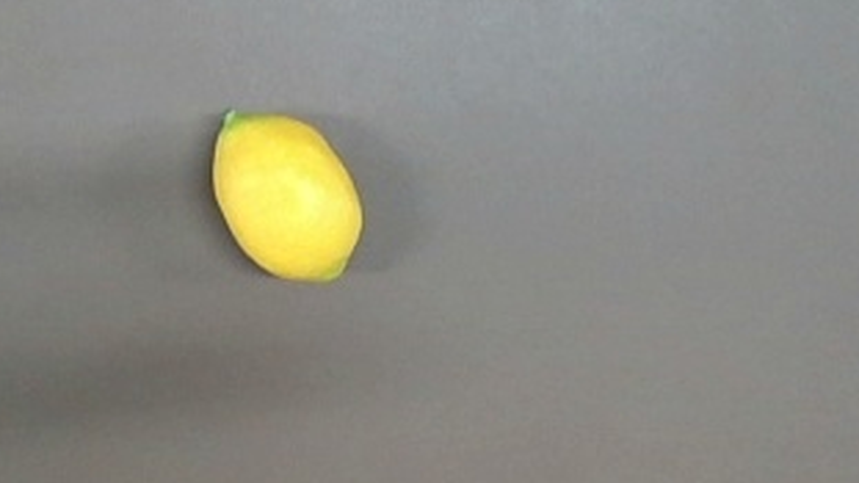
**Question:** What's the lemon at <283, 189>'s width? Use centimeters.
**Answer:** roughly 6.6 cm

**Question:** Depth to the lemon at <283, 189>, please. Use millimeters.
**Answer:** roughly 489 mm

